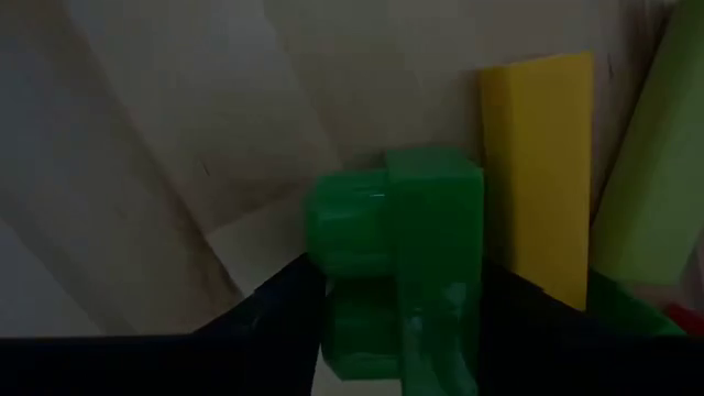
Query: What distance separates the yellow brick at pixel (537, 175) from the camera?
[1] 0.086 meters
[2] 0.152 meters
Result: [1]
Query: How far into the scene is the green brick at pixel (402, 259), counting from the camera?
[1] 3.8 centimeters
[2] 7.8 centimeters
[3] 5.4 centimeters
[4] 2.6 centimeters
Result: [2]
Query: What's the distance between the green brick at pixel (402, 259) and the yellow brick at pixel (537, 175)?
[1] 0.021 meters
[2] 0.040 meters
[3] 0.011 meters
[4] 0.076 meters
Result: [2]
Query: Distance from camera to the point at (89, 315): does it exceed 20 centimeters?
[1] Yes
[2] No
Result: [2]
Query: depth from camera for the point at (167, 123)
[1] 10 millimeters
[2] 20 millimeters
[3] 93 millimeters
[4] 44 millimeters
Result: [3]
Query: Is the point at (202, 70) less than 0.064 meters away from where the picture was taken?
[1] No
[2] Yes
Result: [1]
